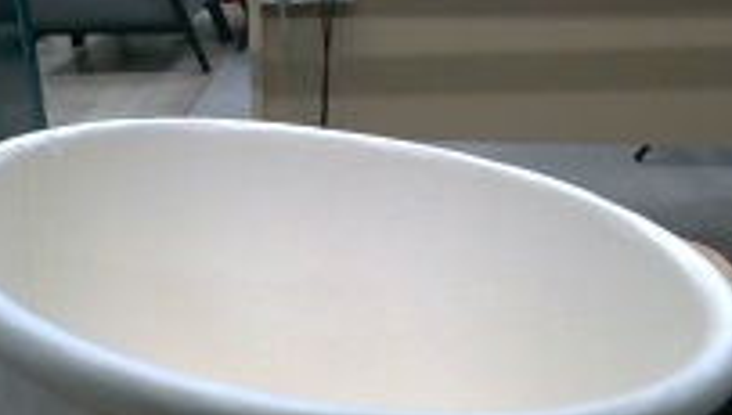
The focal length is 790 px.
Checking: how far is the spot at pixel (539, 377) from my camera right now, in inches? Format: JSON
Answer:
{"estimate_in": 4.0}
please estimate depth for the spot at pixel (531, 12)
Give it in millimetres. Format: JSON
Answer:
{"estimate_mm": 1469}
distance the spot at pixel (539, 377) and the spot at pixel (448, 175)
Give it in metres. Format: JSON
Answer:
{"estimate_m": 0.034}
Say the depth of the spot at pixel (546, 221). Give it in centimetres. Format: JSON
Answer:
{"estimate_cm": 10.8}
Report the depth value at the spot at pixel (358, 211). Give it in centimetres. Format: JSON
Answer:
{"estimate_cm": 12.8}
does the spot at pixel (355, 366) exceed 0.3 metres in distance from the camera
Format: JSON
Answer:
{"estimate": false}
